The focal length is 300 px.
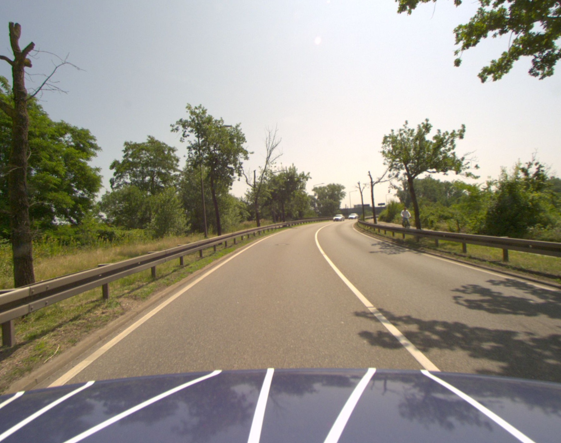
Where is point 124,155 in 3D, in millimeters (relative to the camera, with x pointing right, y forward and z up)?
(-21441, 40144, 9049)

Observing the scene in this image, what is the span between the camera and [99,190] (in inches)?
944

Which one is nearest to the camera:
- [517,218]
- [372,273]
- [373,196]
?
[372,273]

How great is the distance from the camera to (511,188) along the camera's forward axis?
13.6 meters

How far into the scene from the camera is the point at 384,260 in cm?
1072

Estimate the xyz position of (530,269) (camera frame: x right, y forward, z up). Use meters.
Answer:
(6.56, 8.12, -1.25)

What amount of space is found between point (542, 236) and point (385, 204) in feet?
108

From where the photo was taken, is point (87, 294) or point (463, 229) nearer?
point (87, 294)

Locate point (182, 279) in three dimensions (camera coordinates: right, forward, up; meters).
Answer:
(-2.59, 7.77, -1.51)

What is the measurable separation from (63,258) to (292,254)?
27.8 feet

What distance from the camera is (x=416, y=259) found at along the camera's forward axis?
11.0 m

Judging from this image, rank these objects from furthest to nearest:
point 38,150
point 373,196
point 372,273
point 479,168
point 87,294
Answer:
1. point 373,196
2. point 38,150
3. point 479,168
4. point 372,273
5. point 87,294

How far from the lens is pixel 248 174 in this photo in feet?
91.9

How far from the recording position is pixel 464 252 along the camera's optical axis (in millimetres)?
10419

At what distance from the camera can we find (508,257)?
8.41 m

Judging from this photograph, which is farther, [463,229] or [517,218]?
[463,229]

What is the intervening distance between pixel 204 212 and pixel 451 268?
23409 mm

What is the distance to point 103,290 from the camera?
4.85m

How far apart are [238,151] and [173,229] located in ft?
40.9

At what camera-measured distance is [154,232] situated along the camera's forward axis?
26.3 meters

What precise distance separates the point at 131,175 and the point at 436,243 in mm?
38718

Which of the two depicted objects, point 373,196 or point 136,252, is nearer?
point 136,252

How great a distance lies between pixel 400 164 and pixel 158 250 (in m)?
13.6
